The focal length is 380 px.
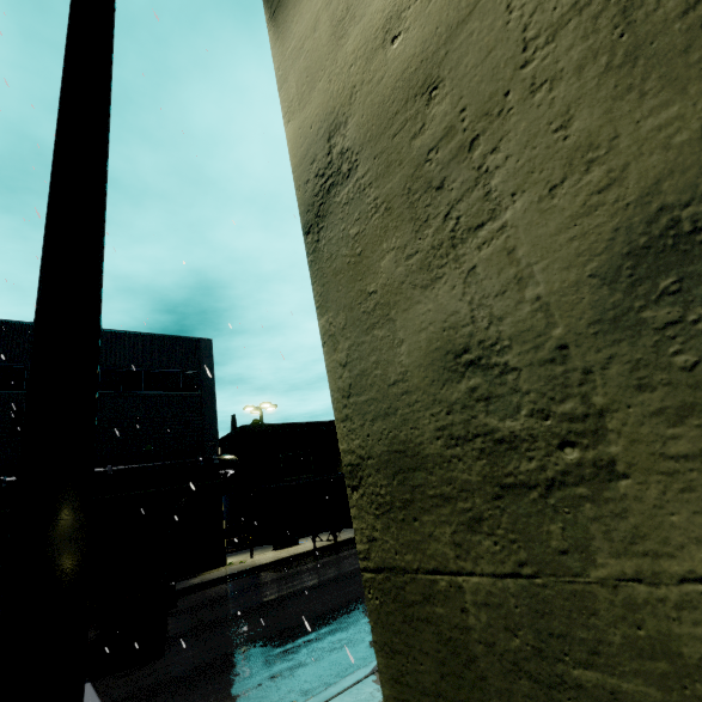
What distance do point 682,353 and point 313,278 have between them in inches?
34.1

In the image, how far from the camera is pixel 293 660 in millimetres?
7712

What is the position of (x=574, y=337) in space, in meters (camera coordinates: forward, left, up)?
(0.55, -0.33, 0.02)

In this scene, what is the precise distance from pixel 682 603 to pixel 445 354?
46 centimetres

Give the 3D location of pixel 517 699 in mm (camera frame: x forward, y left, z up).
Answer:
(581, -253, -528)

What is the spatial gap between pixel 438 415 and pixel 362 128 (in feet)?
2.49

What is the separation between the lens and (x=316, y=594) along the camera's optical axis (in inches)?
498

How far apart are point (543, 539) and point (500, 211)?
21.0 inches

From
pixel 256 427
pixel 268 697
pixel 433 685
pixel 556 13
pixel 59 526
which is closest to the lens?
pixel 556 13

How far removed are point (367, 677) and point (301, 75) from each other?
737cm

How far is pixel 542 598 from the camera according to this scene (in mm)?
563

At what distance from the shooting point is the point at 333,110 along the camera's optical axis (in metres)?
1.11

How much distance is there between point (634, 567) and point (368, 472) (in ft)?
1.67

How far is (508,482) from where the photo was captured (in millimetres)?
615

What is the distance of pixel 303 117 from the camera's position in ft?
4.09

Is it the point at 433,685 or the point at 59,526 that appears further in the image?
the point at 59,526

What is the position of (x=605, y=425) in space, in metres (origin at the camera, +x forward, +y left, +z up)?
(0.51, -0.35, -0.10)

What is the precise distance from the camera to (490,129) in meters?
0.69

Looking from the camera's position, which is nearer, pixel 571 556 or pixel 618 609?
pixel 618 609

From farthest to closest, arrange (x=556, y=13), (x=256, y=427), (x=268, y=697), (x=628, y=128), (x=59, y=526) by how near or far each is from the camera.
(x=256, y=427)
(x=268, y=697)
(x=59, y=526)
(x=556, y=13)
(x=628, y=128)

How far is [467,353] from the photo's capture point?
69 centimetres

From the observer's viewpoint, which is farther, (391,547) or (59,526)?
(59,526)

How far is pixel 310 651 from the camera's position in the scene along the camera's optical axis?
26.3 feet
